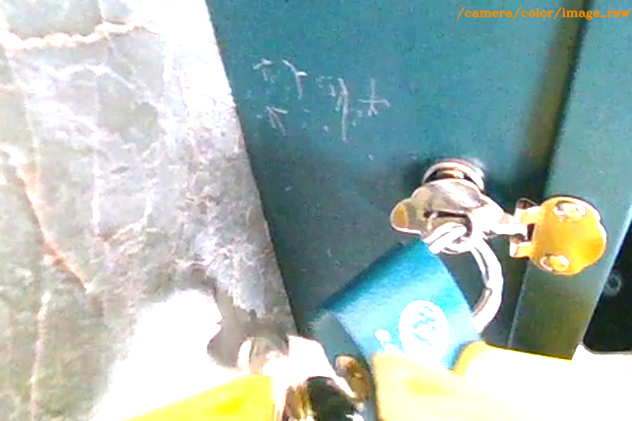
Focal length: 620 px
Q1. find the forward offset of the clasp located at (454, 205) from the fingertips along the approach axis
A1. 2.1 centimetres

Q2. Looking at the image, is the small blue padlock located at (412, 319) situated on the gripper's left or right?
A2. right

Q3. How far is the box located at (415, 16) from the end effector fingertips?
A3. 5.7 centimetres

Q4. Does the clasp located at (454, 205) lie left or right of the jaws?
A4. right

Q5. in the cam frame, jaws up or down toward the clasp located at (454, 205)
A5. up

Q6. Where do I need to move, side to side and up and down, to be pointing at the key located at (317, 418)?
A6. left 0.0 centimetres, then down 0.6 centimetres

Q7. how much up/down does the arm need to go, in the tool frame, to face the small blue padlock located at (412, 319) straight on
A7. up 0.4 centimetres

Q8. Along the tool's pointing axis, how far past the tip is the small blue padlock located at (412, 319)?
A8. 1.2 centimetres

